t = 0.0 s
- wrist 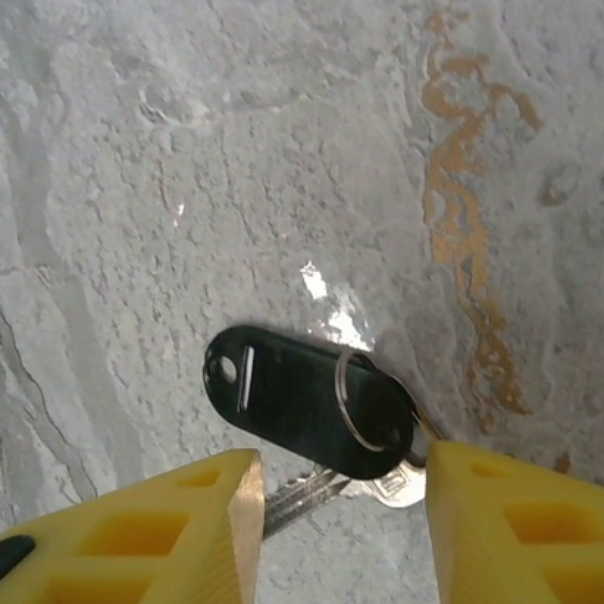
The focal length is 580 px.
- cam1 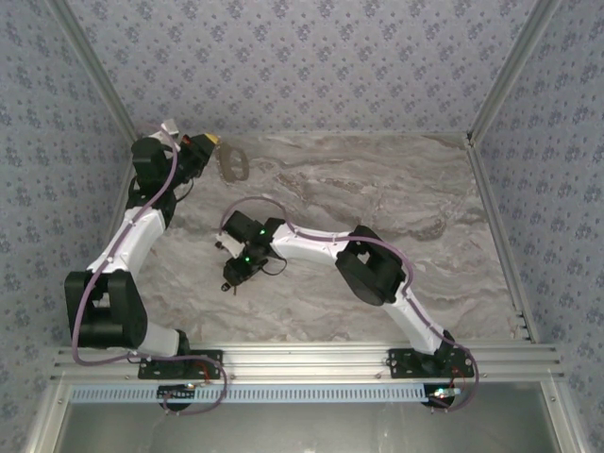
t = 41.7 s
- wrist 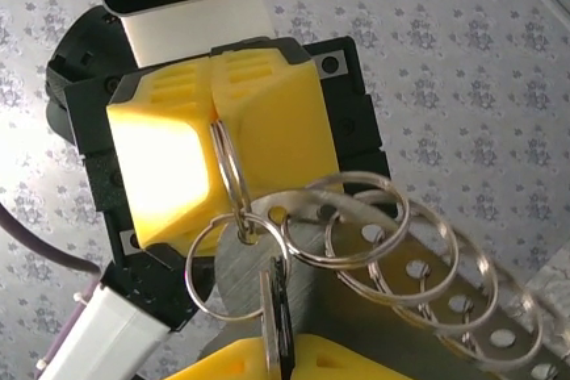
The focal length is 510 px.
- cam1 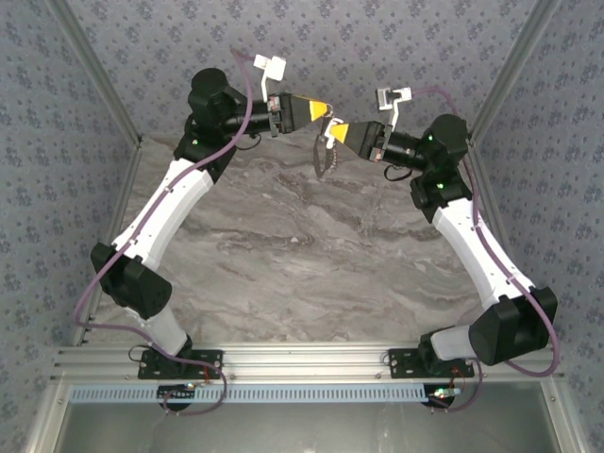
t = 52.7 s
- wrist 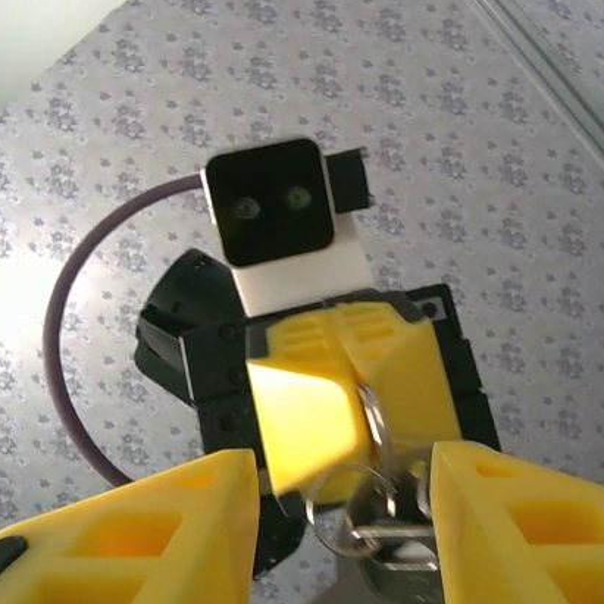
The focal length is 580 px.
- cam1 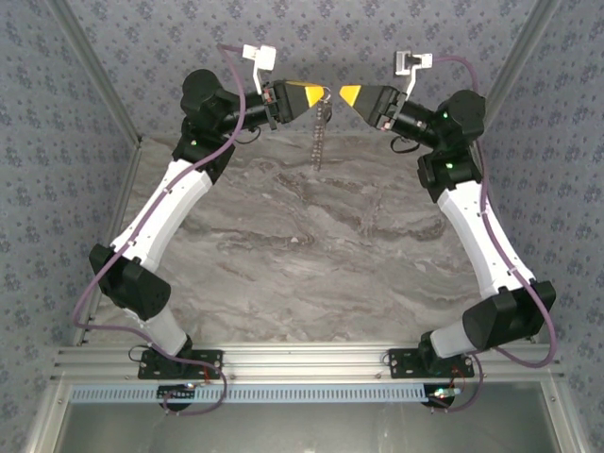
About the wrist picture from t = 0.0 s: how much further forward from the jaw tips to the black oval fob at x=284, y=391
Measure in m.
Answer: 0.023m
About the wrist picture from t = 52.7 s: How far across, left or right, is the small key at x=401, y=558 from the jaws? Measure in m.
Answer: 0.013m right
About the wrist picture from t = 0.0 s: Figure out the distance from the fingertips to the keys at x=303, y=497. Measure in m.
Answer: 0.032m
